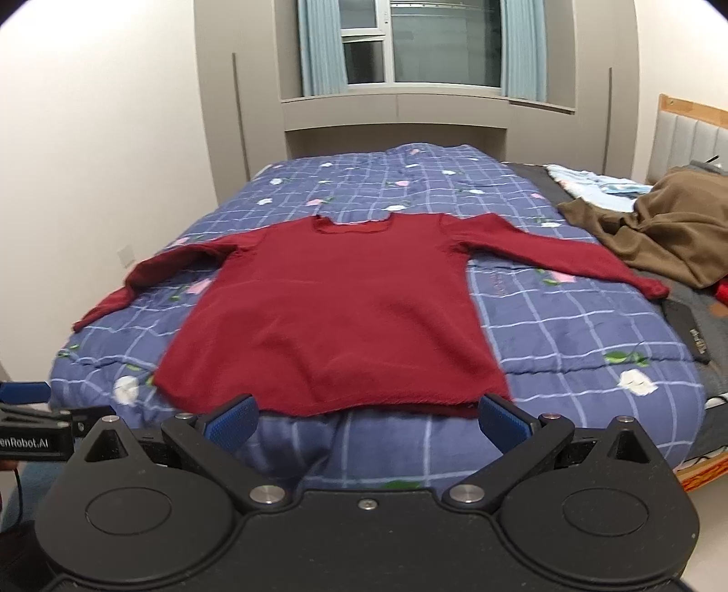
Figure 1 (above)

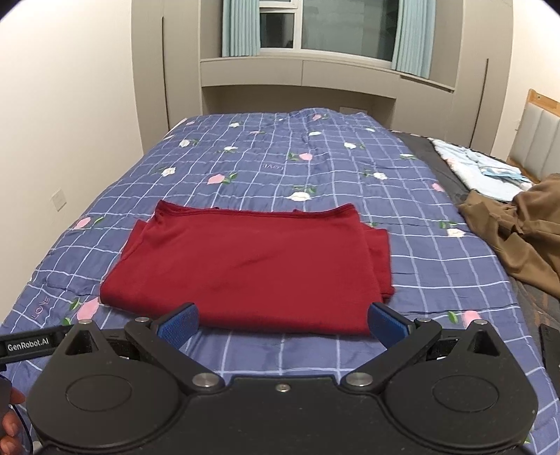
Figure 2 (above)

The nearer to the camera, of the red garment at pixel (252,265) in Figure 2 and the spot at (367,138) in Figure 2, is the red garment at pixel (252,265) in Figure 2.
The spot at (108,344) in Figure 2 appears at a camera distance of 0.065 m.
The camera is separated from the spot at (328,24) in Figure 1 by 1.697 m.
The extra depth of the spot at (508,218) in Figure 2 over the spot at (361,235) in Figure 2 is 0.094 m.
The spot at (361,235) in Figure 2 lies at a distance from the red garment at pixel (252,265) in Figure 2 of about 0.180 m.
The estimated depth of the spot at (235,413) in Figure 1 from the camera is 0.108 m.
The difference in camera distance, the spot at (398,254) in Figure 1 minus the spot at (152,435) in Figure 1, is 0.457 m.
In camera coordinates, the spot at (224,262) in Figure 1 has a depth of 0.543 m.
